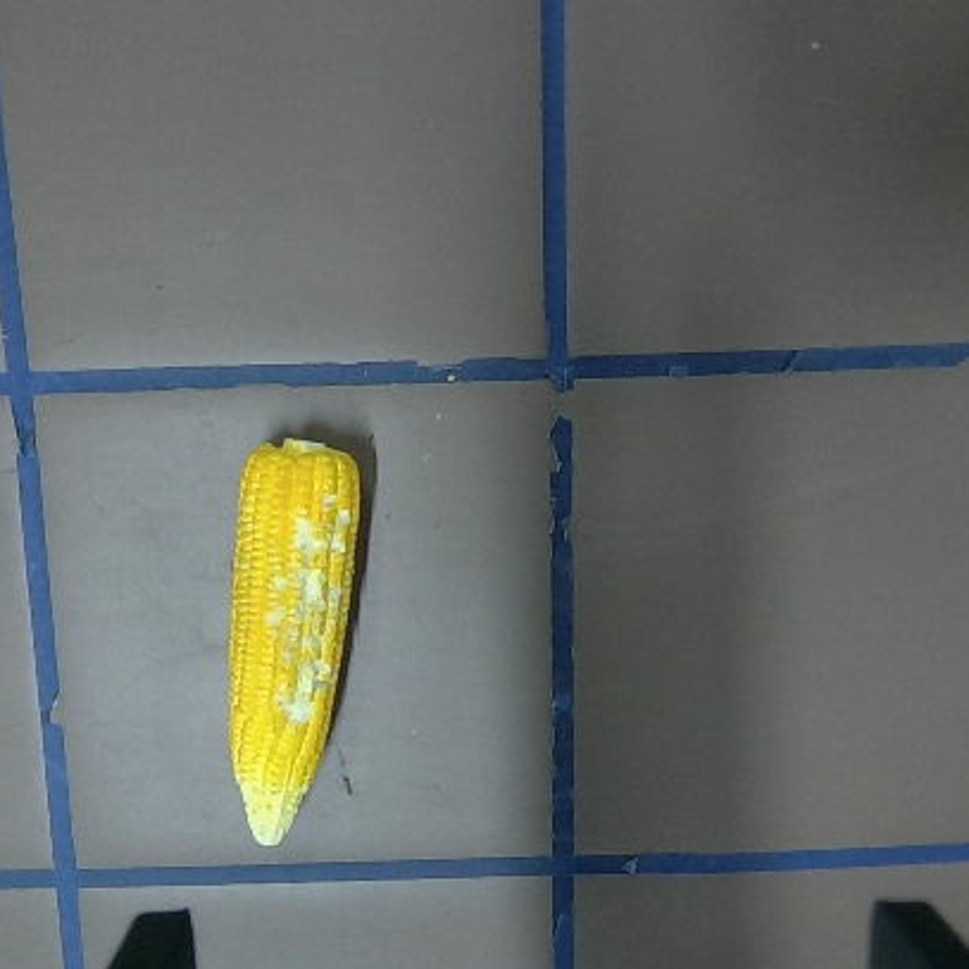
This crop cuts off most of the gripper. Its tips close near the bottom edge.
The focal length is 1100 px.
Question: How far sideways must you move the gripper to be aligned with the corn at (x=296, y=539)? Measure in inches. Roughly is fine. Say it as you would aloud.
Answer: left by three inches

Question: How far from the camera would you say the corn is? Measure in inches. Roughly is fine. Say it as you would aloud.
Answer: eighteen inches

